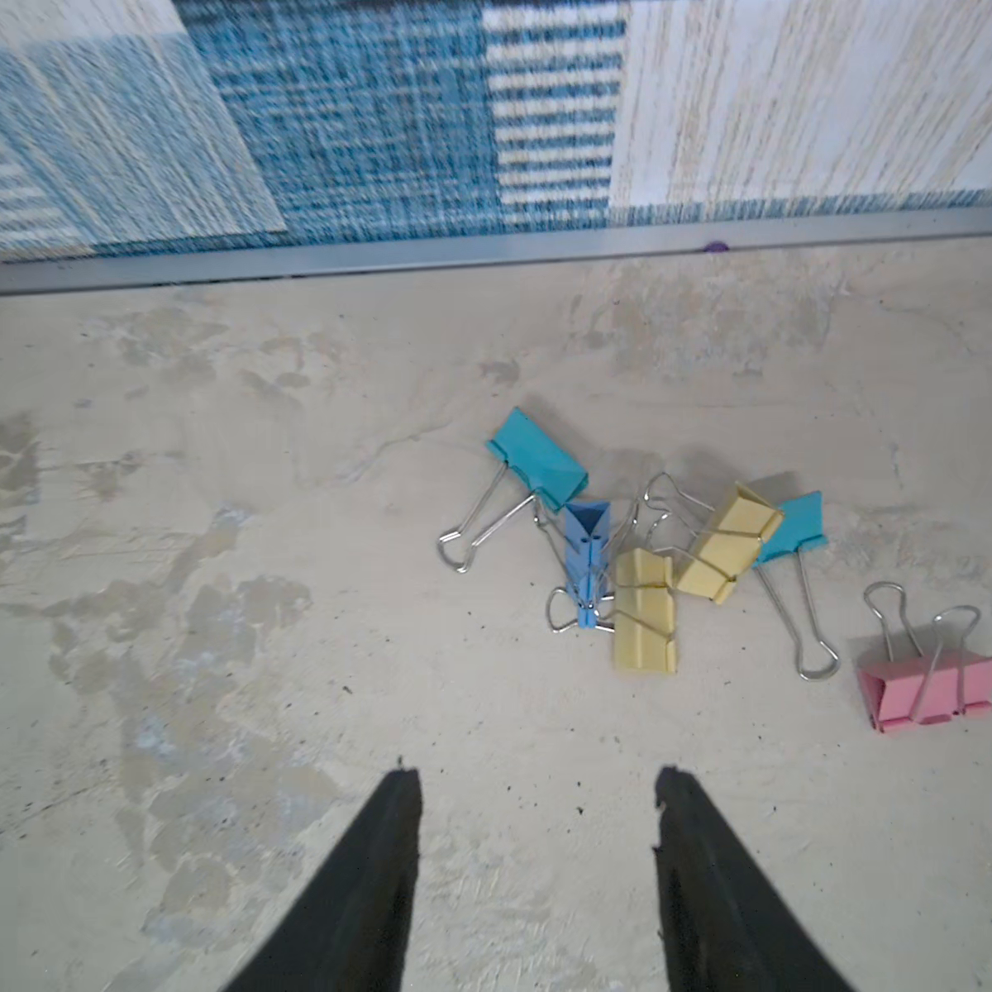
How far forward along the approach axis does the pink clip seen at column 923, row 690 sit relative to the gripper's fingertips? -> 11.8 cm.
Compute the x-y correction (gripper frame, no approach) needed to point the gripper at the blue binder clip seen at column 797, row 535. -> 12.5 cm to the right / 5.2 cm down.
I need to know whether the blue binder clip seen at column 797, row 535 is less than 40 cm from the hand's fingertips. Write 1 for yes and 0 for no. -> 1
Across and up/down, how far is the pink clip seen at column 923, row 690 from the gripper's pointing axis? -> 16.5 cm to the right / 9.1 cm down.
